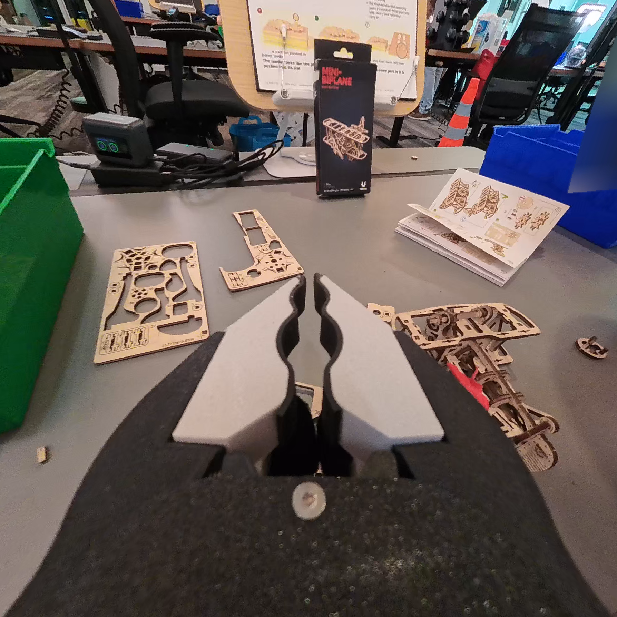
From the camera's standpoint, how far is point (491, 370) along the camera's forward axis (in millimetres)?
206

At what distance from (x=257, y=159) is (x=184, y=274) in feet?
1.131

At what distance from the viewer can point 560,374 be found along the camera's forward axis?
25.8 centimetres

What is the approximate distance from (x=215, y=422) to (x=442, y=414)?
0.184 feet

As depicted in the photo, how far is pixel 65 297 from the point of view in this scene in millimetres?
282

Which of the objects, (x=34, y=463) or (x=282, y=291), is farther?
(x=34, y=463)

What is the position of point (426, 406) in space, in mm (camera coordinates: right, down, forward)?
(30, 25, 71)

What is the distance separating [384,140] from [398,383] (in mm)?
3471

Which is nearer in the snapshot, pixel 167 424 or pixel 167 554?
pixel 167 554

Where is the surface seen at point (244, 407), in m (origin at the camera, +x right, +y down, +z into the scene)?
(-0.016, 0.025, 0.071)

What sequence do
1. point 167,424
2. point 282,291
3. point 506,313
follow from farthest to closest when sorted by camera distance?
point 506,313, point 282,291, point 167,424

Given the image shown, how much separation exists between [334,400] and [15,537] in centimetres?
21.3

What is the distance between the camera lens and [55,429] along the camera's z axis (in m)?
0.195

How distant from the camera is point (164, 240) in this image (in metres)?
0.362

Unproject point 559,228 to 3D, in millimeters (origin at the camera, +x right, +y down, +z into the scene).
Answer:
(432, -138, 471)

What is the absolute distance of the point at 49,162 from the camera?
11.19 inches

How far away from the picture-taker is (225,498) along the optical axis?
1.97 inches

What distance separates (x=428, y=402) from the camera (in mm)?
72

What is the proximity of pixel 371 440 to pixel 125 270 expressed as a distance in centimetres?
33.4

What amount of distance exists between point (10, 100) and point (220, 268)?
14.745 ft

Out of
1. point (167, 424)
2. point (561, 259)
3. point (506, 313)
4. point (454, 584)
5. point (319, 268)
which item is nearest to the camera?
point (454, 584)

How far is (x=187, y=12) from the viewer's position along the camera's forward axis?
5.682 ft
